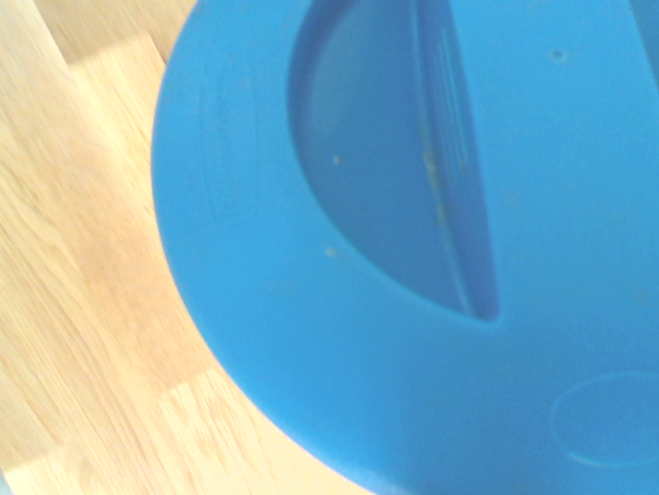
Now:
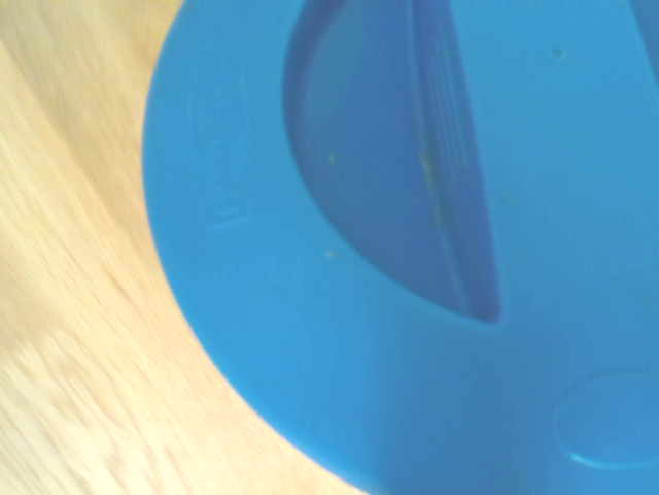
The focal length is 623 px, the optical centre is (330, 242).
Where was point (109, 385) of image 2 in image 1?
[251, 429]
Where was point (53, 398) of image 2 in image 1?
[198, 437]
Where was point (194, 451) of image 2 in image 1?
out of view
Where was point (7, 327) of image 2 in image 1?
[166, 361]
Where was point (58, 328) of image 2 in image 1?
[210, 366]
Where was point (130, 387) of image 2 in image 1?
[270, 434]
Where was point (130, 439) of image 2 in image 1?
[265, 491]
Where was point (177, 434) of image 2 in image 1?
[311, 492]
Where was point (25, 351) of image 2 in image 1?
[179, 386]
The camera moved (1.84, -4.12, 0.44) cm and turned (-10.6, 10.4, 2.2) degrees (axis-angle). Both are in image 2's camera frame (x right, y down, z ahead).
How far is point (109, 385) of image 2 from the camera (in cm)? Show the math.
Same point in image 1: (251, 429)
Lens distortion: small
With the camera's turn undone = (251, 429) rotated by (10.6, -10.4, -2.2) degrees = (142, 318)
Parallax in y = 318 - 385 = -67 px
Pixels from centre = 318 - 242 = 76 px
Depth = (focal length * move down - pixels from centre * move ahead) / parallax = (623 * (-4.12) - 76 * 0.44) / (-67) = (-2566.76 - 33.44) / (-67) = -2600.2 / (-67) = 38.8 cm
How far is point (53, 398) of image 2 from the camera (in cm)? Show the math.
Same point in image 1: (198, 437)
Lens distortion: small
With the camera's turn undone = (198, 437) rotated by (10.6, -10.4, -2.2) degrees = (87, 330)
Parallax in y = 330 - 398 = -68 px
Pixels from centre = 330 - 242 = 88 px
Depth = (focal length * move down - pixels from centre * move ahead) / parallax = (623 * (-4.12) - 88 * 0.44) / (-68) = (-2566.76 - 38.72) / (-68) = -2605.48 / (-68) = 38.3 cm
